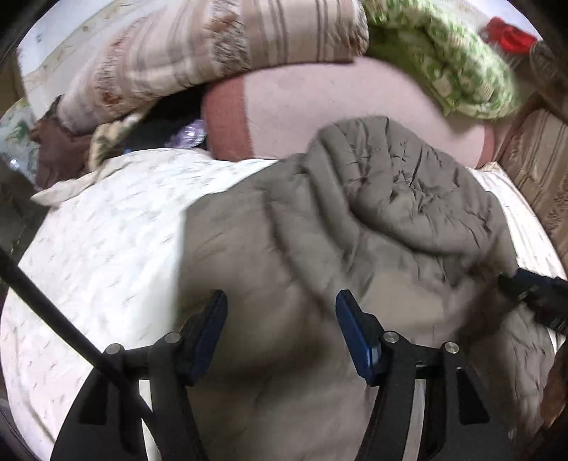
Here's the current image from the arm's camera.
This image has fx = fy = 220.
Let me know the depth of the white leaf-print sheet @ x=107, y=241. The white leaf-print sheet @ x=107, y=241 sits about 28.7 cm away.
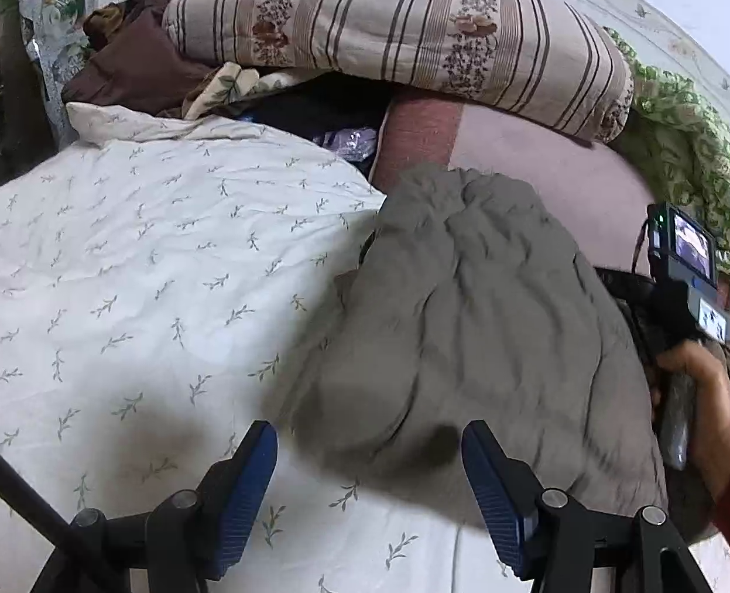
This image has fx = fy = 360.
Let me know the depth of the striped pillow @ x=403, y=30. The striped pillow @ x=403, y=30 sits about 40.2 cm away.
